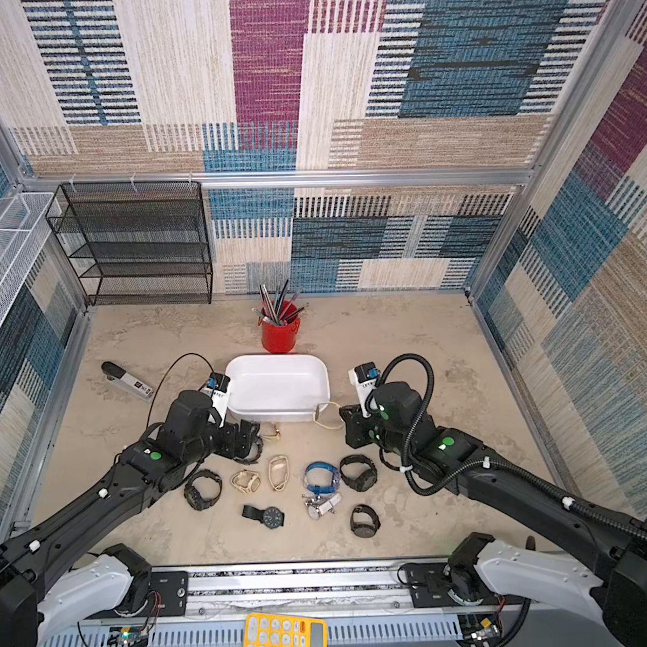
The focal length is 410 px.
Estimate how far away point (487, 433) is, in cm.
95.2
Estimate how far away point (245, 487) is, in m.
0.85
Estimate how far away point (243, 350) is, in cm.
112.1
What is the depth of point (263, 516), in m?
0.83
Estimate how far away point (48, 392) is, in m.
1.08
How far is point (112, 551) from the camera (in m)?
0.67
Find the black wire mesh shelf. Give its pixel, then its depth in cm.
(125, 243), 112.3 cm
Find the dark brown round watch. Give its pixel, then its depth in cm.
(361, 530), 79.9 cm
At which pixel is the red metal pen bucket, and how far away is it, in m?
(280, 337), 1.108 m
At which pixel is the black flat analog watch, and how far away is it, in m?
(272, 517), 0.832 m
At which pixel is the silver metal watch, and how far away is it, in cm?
(317, 507), 82.1 cm
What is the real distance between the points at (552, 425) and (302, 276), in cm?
73.2
